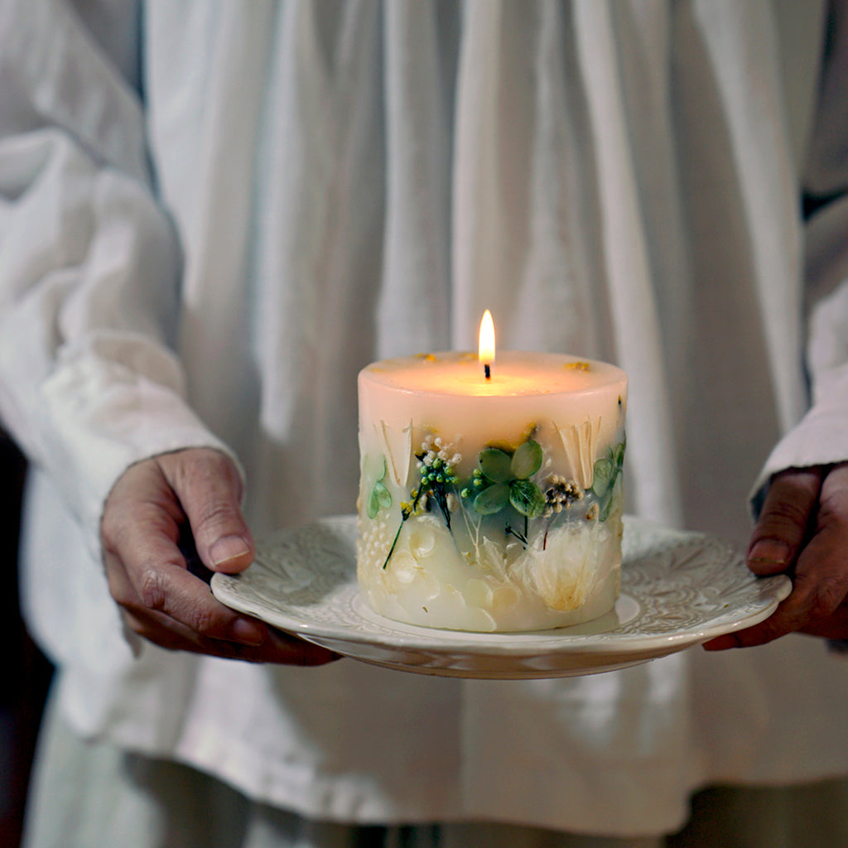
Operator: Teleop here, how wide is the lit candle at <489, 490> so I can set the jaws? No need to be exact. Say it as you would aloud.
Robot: nine centimetres
